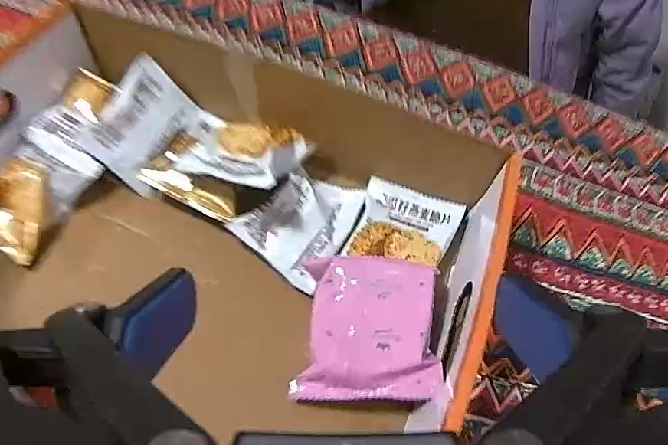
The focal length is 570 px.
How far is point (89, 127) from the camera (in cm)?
33.5
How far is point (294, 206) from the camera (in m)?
0.334
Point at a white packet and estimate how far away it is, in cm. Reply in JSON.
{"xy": [407, 225], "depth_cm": 34.7}
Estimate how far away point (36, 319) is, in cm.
27.0
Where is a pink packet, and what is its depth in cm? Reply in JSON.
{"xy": [369, 328], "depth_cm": 27.4}
